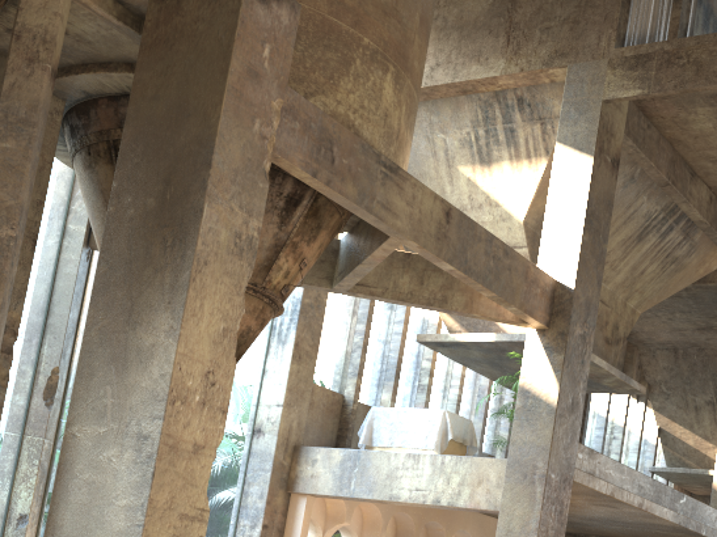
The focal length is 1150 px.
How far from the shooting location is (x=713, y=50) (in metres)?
14.8

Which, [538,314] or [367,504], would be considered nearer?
[538,314]

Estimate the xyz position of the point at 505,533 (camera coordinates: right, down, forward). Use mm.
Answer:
(1843, 3314, 14190)

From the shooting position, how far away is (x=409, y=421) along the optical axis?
55.7 ft

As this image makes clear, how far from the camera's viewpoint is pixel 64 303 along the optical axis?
48.1 ft

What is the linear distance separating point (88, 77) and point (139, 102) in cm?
219

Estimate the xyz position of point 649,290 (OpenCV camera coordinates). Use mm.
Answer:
(5168, 357, 20480)

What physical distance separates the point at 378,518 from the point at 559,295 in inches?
220

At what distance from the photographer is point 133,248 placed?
929 centimetres

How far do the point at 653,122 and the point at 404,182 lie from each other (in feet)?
20.2

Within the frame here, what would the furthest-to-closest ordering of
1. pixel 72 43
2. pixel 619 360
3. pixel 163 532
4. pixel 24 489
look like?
pixel 619 360
pixel 24 489
pixel 72 43
pixel 163 532

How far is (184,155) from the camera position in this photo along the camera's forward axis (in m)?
9.26

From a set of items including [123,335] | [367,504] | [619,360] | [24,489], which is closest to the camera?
[123,335]

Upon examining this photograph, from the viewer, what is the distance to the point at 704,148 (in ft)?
57.8

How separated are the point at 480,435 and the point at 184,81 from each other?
13021 mm

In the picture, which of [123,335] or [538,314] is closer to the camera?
[123,335]

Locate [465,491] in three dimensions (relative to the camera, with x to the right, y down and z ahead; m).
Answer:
(1.43, 2.96, 15.21)

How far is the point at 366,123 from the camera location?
1212 cm

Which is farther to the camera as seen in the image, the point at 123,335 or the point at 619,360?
the point at 619,360

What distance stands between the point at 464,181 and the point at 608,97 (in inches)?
122

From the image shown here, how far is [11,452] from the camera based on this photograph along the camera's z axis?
39.5 meters

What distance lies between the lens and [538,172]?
17169 mm

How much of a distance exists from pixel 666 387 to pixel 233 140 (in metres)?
19.9
